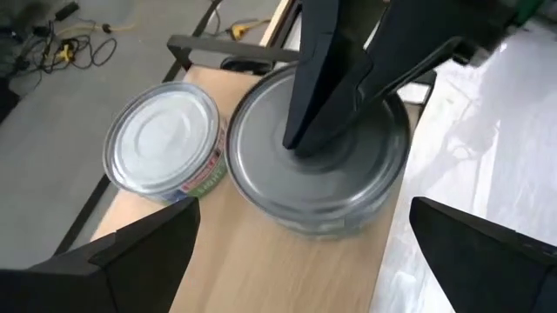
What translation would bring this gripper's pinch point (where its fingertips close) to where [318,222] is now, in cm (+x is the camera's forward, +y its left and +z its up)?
(1.5, -0.7, -0.8)

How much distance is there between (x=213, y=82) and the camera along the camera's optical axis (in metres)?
0.241

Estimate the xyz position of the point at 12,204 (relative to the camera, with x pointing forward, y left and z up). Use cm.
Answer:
(160.0, 153.9, -25.9)

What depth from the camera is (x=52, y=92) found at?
1936 mm

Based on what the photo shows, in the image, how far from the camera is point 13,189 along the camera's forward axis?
1649 mm

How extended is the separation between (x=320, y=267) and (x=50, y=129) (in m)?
2.225

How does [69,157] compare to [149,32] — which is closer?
[69,157]

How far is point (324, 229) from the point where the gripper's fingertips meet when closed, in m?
0.026

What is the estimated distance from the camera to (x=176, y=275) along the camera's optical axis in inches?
3.47

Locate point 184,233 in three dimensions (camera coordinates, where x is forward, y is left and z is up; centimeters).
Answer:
(9.3, 3.2, -2.4)

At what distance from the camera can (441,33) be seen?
0.079 metres

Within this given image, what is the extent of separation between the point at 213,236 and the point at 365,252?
9.6 cm

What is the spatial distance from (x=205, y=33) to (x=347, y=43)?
198.2 centimetres

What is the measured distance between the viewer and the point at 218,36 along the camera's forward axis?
1.816 metres

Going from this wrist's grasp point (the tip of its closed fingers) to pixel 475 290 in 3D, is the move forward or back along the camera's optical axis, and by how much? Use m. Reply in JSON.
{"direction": "back", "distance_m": 0.033}

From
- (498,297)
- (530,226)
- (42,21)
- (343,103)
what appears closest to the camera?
(498,297)

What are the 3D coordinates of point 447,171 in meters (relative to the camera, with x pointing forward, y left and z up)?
(0.313, -0.186, -0.013)

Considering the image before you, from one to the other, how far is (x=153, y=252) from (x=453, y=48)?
0.341ft

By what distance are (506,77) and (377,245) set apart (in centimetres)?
32.0

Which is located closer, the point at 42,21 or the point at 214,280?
the point at 214,280

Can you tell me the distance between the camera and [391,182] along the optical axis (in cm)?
12.1

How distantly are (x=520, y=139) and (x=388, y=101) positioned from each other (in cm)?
28.2

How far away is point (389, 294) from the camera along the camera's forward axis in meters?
0.279

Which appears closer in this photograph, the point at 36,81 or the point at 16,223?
the point at 16,223

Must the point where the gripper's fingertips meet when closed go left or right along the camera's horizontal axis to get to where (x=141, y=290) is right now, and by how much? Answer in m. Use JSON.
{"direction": "left", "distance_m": 0.045}

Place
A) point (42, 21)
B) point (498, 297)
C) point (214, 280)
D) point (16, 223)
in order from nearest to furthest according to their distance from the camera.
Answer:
point (498, 297)
point (214, 280)
point (16, 223)
point (42, 21)

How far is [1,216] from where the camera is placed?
1.584 meters
